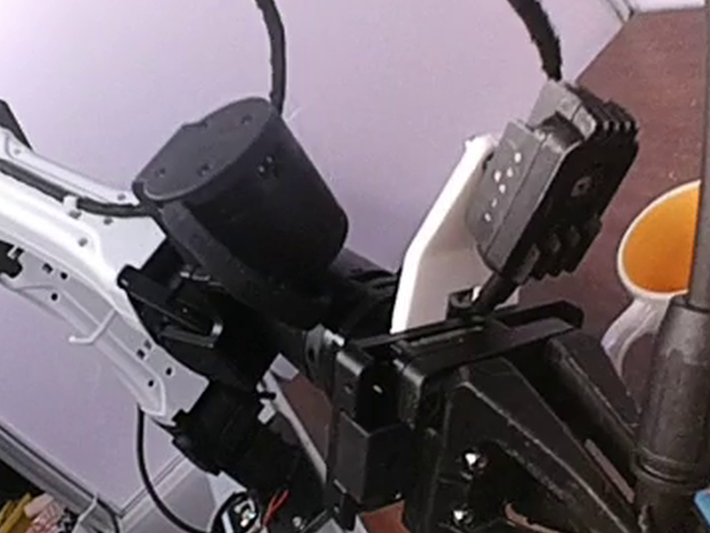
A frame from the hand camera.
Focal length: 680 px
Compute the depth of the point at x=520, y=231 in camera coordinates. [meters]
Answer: 0.176 meters.
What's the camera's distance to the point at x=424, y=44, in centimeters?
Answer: 82.3 centimeters.
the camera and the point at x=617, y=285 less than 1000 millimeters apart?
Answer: Yep.
